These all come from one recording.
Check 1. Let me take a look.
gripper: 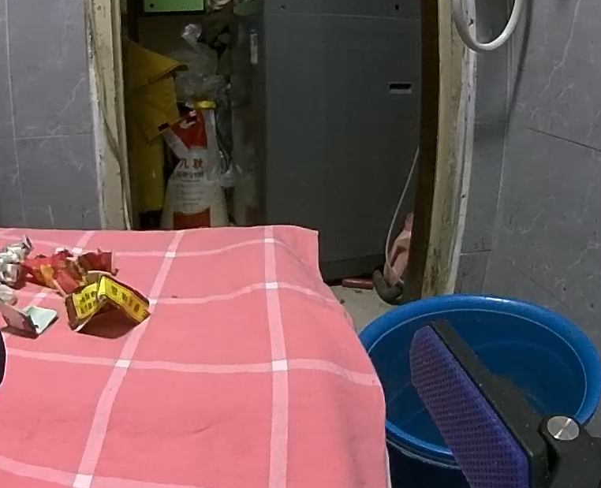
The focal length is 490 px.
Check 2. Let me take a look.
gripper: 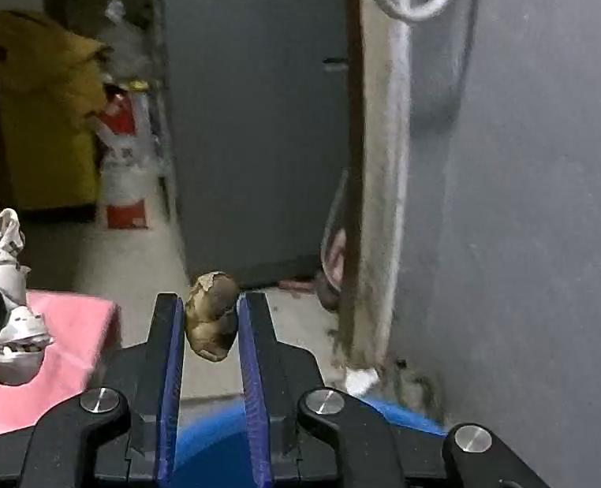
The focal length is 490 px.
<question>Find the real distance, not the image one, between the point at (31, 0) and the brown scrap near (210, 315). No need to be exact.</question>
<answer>76 inches</answer>
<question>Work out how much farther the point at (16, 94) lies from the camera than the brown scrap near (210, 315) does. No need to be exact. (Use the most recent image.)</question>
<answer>50 inches</answer>
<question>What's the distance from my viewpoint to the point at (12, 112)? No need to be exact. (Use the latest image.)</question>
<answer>55 inches</answer>
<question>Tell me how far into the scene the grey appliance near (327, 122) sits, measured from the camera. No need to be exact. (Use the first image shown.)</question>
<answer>50 inches</answer>
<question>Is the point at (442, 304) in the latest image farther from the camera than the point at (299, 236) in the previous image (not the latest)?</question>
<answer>yes</answer>
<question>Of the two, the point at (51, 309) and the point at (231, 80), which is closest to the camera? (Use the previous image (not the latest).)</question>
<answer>the point at (51, 309)</answer>
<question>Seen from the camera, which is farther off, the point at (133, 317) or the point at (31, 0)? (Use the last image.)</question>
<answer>the point at (31, 0)</answer>
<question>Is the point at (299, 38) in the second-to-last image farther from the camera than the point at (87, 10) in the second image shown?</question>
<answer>no</answer>
